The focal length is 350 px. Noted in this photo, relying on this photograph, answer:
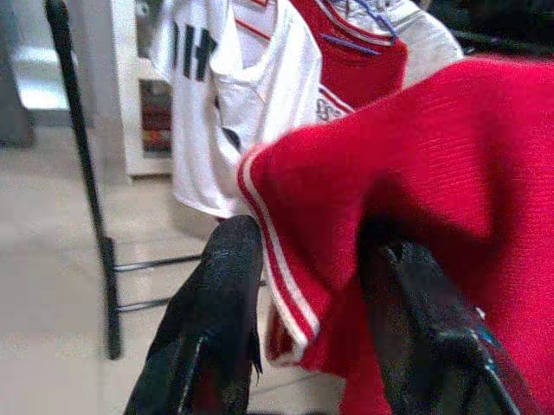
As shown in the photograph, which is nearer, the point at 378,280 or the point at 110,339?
the point at 378,280

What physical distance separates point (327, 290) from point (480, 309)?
0.116 feet

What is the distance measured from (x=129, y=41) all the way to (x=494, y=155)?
1.096 metres

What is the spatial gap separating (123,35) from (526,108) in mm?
1089

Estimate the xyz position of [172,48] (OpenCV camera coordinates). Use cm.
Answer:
(-21.2, -31.2, 70.0)

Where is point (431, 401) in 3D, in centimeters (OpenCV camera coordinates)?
(2.7, 3.5, 6.3)

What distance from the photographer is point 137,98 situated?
3.538 ft

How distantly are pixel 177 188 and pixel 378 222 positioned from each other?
0.832 meters

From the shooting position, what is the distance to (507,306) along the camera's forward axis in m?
0.078

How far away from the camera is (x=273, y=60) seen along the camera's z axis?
0.633 metres

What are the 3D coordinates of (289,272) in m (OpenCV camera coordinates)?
(0.003, 0.018, 0.093)

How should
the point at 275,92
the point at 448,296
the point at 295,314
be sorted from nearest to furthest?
the point at 448,296 → the point at 295,314 → the point at 275,92

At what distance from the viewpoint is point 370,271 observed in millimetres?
77

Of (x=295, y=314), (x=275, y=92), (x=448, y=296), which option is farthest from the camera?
(x=275, y=92)

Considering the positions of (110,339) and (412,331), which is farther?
(110,339)

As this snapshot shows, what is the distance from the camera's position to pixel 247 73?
2.122 ft

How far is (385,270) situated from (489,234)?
0.026 m

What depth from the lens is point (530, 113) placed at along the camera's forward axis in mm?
70

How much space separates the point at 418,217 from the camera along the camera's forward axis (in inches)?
3.04

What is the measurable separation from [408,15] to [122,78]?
2.537 feet

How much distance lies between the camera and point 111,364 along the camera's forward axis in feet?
2.705

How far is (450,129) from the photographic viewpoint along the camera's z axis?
7.2 cm

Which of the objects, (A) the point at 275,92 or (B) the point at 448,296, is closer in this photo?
(B) the point at 448,296
